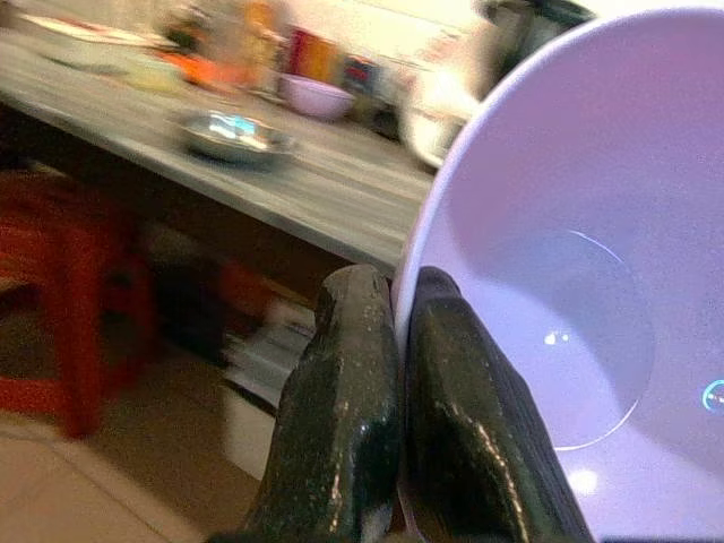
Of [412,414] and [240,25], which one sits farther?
[240,25]

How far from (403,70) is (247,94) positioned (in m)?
0.353

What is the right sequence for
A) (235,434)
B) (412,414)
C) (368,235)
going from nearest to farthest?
(412,414) < (368,235) < (235,434)

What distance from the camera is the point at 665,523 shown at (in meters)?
0.126

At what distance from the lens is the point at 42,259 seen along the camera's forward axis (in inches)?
32.96

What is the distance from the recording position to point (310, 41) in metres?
1.029

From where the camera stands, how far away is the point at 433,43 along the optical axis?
1005mm

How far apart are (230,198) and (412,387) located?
425mm

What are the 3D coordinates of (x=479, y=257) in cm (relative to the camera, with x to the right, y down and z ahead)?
(3.0, -0.2, 11.9)

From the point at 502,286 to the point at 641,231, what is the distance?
0.150 ft

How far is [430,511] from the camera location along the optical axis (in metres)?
0.065

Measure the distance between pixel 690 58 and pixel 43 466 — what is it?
45.48 inches

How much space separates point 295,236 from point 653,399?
0.343m

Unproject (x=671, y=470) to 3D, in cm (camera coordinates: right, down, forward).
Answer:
(8.9, 5.9, 13.2)

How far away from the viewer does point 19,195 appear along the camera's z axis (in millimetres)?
901

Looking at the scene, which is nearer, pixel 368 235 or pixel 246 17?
pixel 368 235

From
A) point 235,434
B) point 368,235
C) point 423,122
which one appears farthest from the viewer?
point 235,434

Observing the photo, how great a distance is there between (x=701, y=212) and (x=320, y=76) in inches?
40.75

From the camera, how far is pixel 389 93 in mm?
1021

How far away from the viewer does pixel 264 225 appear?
452mm

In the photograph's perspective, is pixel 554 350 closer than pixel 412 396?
No

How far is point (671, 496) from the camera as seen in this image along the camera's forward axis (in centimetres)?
12.9

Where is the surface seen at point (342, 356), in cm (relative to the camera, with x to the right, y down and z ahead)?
(-0.3, 1.2, 6.3)
